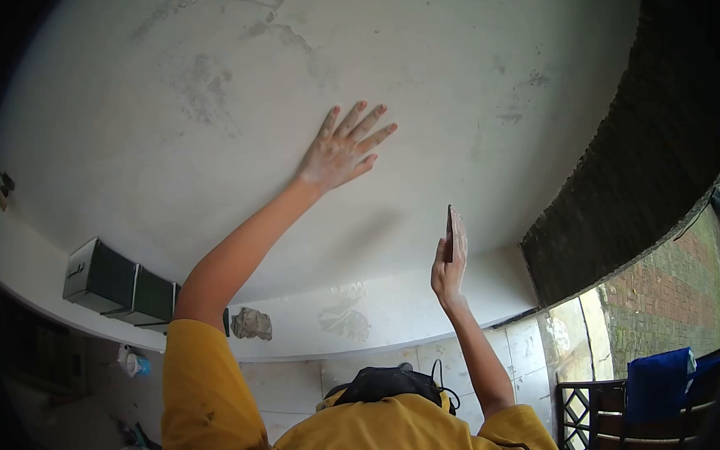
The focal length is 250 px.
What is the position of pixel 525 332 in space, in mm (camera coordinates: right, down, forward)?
(1074, 674, 1251)

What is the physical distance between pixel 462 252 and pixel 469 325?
136mm

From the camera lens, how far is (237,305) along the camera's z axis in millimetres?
1031

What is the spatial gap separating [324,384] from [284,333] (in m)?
0.616

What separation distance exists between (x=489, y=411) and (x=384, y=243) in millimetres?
576

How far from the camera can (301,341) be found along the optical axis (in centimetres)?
93.0

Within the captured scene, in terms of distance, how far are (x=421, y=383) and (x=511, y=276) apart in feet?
2.835

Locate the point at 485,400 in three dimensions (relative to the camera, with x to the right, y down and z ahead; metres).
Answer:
(0.229, 0.314, 0.330)

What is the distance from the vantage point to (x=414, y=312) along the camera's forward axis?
92.7 cm

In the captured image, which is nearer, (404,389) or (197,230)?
(404,389)

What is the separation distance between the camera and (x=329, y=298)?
0.999 metres

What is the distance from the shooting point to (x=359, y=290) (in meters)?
1.020

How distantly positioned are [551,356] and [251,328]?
5.960 ft

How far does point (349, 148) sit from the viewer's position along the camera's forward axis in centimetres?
38.7

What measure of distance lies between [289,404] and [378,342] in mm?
905

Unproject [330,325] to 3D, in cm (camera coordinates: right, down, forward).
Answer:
(-11.9, 40.4, 95.4)

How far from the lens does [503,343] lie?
1.250m

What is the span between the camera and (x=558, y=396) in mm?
976

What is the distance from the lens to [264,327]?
955mm
